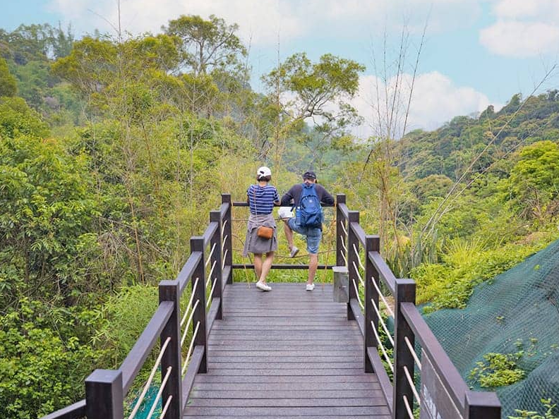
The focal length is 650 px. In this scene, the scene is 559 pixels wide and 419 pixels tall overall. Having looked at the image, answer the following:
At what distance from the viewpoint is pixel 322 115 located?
58.9 ft

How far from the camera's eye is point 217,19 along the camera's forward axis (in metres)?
23.7

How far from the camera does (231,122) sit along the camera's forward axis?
13.1 metres

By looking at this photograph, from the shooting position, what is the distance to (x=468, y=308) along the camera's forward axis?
5.23 metres

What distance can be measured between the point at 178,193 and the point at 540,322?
19.3 ft

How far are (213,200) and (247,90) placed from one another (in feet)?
30.8

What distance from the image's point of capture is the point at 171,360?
122 inches

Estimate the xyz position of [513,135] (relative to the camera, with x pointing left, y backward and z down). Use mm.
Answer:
(-3752, -10387, -1193)

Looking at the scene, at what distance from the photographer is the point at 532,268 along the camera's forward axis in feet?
16.0

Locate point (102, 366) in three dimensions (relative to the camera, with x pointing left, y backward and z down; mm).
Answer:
(2381, -8724, 2115)

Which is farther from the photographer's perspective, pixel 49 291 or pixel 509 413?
pixel 49 291

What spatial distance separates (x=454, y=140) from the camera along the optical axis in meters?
12.6

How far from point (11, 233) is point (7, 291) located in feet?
2.71

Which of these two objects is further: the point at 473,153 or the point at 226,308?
the point at 473,153

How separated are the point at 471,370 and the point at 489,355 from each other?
0.52 ft

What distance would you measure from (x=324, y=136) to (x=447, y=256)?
414 inches

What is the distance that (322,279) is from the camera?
7.95 meters

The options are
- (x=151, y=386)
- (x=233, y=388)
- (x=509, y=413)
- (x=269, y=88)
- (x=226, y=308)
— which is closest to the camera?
(x=509, y=413)

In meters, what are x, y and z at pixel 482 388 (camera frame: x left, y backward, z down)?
(-1.23, -3.89, 1.09)

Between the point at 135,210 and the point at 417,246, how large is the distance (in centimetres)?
447

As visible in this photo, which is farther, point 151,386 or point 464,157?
point 464,157

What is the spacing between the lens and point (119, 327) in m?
7.46

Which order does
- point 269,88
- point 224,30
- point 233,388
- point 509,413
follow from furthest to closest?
point 224,30, point 269,88, point 233,388, point 509,413
